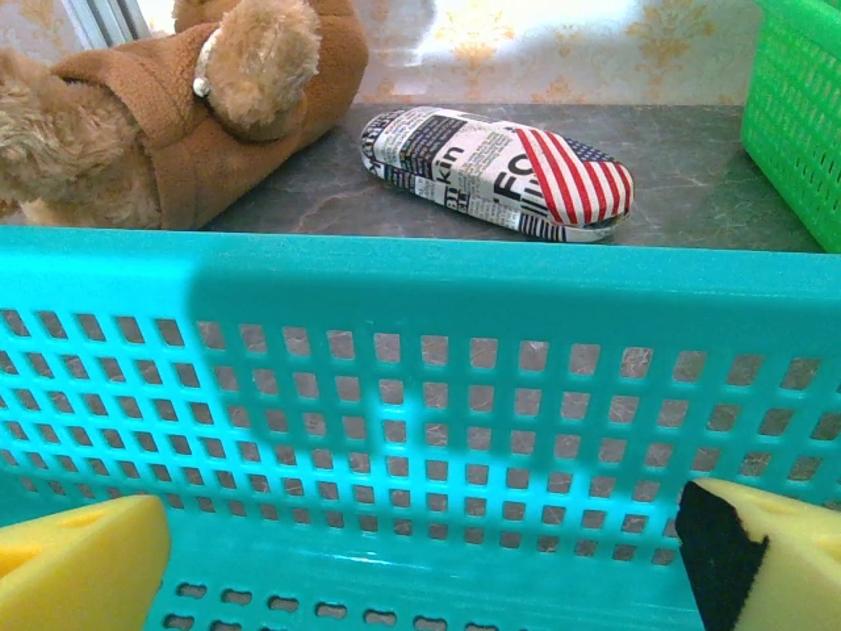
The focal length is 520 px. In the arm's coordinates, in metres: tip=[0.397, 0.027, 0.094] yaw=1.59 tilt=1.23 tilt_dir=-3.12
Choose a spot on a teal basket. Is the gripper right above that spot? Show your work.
Teal basket: at (386, 479)
Going straight down, the gripper lands at: (431, 626)
Error right in the image ≈ -0.011 m
Error up in the image ≈ 0.025 m
Image right, in the arm's axes = (cos(yaw), sin(yaw)) = (cos(1.59), sin(1.59)) = (-0.019, 1.000)
Image up, in the arm's axes = (-sin(yaw), cos(yaw)) = (-1.000, -0.019)
Move = error right × image right + error up × image up = -0.011 × (-0.019, 1.000) + 0.025 × (-1.000, -0.019) = (-0.025, -0.011) m
Target = tip + move = (0.397, 0.027) + (-0.025, -0.011) = (0.372, 0.016) m
Distance to move = √((-0.025)² + (-0.011)²) = 0.027 m
Lined up (within 0.02 m)? 0.027 ≥ 0.02, so no
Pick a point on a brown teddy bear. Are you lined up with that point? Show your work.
Brown teddy bear: at (150, 132)
Going straight down, the gripper lands at: (431, 626)
Error right in the image ≈ -0.116 m
Error up in the image ≈ 0.171 m
Image right, in the arm's axes = (cos(yaw), sin(yaw)) = (cos(1.59), sin(1.59)) = (-0.019, 1.000)
Image up, in the arm's axes = (-sin(yaw), cos(yaw)) = (-1.000, -0.019)
Move = error right × image right + error up × image up = -0.116 × (-0.019, 1.000) + 0.171 × (-1.000, -0.019) = (-0.169, -0.119) m
Target = tip + move = (0.397, 0.027) + (-0.169, -0.119) = (0.228, -0.092) m
Distance to move = √((-0.169)² + (-0.119)²) = 0.207 m
Lined up (within 0.02 m)? 0.207 ≥ 0.02, so no
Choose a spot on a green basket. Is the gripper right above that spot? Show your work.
Green basket: at (793, 112)
Going straight down, the gripper lands at: (431, 626)
Error right in the image ≈ 0.183 m
Error up in the image ≈ 0.207 m
Image right, in the arm's axes = (cos(yaw), sin(yaw)) = (cos(1.59), sin(1.59)) = (-0.019, 1.000)
Image up, in the arm's axes = (-sin(yaw), cos(yaw)) = (-1.000, -0.019)
Move = error right × image right + error up × image up = 0.183 × (-0.019, 1.000) + 0.207 × (-1.000, -0.019) = (-0.210, 0.179) m
Target = tip + move = (0.397, 0.027) + (-0.210, 0.179) = (0.187, 0.206) m
Distance to move = √((-0.210)² + 0.179²) = 0.276 m
Lined up (within 0.02 m)? 0.276 ≥ 0.02, so no
